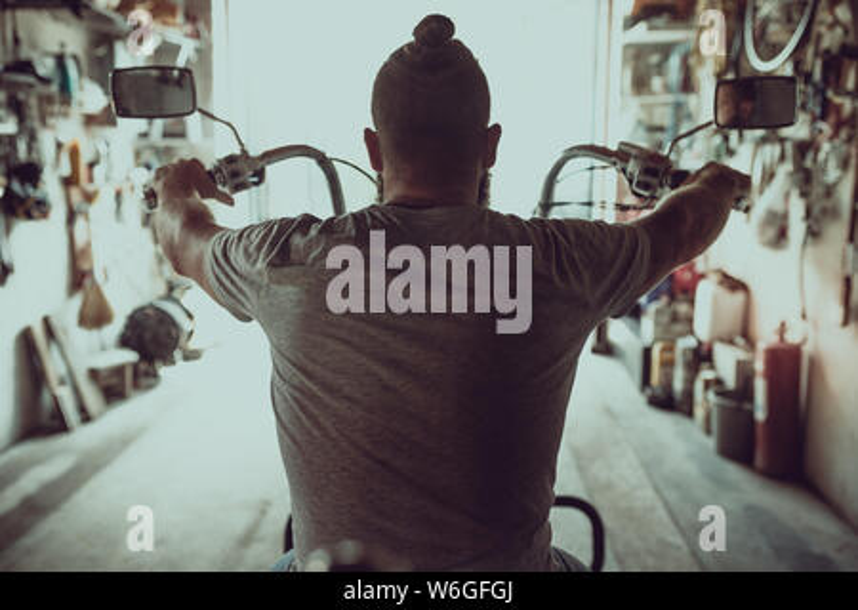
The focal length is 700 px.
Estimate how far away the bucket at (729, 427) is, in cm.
363.9
